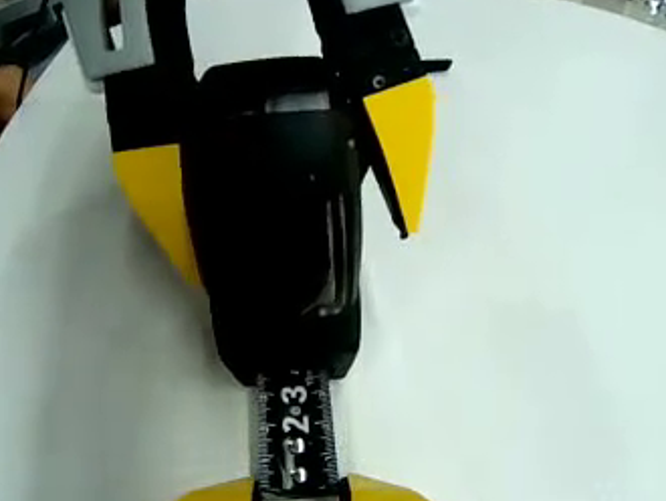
[INFO] the blade at (293, 431) aperture needed: 23 mm
[INFO] range to the blade at (293, 431): 119 mm
[INFO] the tape at (281, 245) camera range: 102 mm
